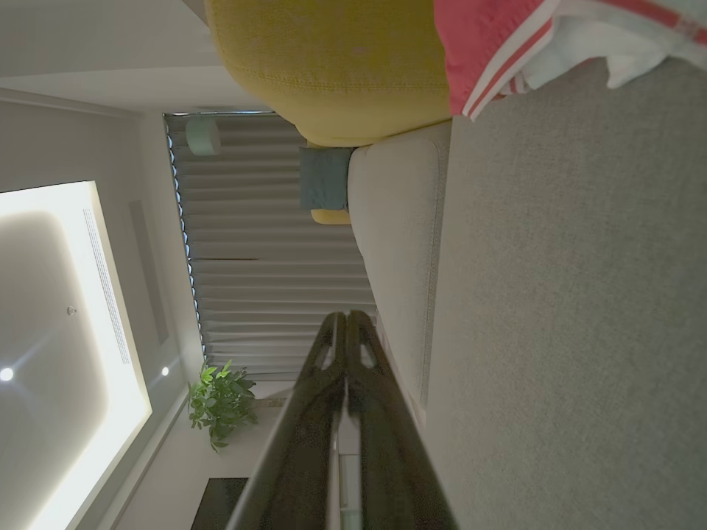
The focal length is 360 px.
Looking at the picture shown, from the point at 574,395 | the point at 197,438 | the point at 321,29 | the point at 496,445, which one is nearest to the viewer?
the point at 574,395

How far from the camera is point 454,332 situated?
0.343 m

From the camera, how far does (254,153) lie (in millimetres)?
3610

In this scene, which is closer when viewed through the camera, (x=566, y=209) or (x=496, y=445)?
(x=566, y=209)

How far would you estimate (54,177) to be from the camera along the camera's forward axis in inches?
94.64

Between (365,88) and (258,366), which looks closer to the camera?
(365,88)

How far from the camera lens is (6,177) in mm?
2016

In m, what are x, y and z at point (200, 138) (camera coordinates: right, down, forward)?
(-1.277, -1.053, 3.080)

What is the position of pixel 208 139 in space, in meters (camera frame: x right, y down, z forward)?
(-1.210, -1.047, 3.085)

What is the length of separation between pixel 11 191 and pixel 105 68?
1.065 meters

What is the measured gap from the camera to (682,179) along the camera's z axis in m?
0.128

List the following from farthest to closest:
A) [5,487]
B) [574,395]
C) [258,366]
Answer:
1. [258,366]
2. [5,487]
3. [574,395]

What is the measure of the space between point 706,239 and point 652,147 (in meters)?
0.041

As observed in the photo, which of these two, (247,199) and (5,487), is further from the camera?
(247,199)

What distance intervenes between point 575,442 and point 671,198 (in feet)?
0.398

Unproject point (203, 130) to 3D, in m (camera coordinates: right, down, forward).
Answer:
(-1.246, -1.115, 3.070)

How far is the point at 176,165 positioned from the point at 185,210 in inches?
17.03

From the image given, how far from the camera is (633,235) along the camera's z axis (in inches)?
5.81

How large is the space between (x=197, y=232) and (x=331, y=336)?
4062 mm

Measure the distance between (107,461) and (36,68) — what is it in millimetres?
2921

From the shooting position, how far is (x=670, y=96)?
0.436 ft

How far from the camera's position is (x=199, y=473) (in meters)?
3.025

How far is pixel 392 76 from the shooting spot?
19.83 inches
